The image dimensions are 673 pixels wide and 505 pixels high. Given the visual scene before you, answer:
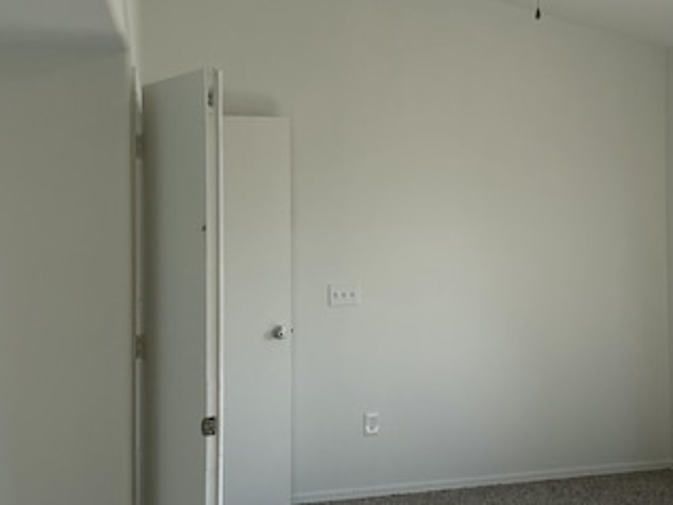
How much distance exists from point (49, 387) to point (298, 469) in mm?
2047

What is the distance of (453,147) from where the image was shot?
516 centimetres

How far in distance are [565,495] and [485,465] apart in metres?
0.51

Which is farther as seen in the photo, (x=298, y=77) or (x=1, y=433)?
(x=298, y=77)

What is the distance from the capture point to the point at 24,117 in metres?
3.31

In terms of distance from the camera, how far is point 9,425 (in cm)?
336

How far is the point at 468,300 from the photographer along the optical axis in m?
5.24

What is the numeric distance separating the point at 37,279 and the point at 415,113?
2.49m

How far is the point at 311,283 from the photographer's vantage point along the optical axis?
5086mm

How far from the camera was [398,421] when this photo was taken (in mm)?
5198

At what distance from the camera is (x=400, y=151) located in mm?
5123

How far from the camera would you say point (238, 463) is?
16.3ft

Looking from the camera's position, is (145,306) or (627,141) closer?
(145,306)

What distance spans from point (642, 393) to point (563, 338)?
2.10ft

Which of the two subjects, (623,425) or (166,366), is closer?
(166,366)

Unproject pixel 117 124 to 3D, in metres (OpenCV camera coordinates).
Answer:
(-0.79, -0.48, 3.36)

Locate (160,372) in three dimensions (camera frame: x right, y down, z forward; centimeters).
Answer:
(-64, 44, 345)

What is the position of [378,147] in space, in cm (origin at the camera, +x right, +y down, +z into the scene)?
(25, -61, 510)

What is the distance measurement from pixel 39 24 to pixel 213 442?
4.75ft

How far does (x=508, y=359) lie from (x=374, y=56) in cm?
198

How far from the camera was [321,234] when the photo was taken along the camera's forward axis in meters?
5.08
